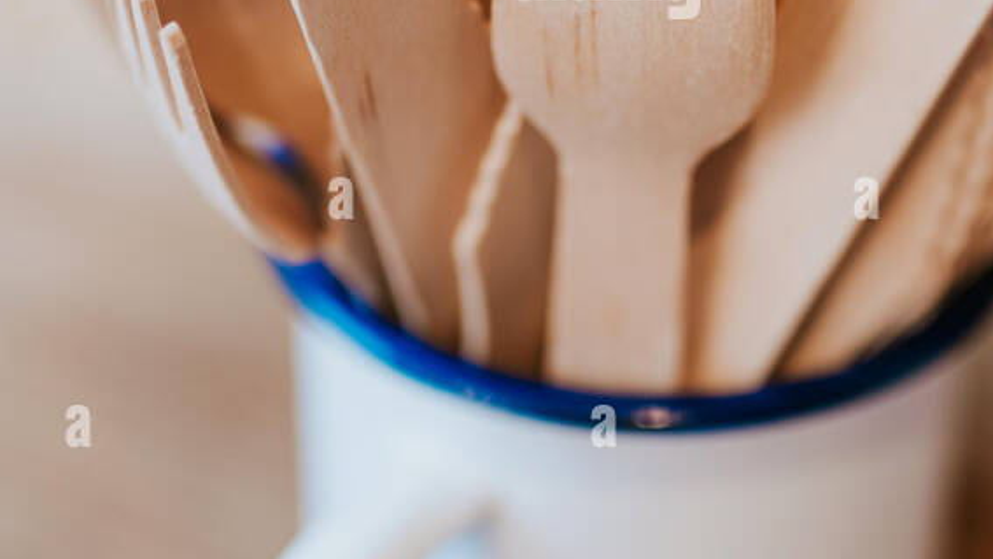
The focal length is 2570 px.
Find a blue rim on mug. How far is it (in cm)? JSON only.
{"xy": [652, 403], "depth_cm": 30.7}
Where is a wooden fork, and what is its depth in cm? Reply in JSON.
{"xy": [640, 46], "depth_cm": 27.9}
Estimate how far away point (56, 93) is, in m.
0.524
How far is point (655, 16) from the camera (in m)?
0.277
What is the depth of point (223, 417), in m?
0.432
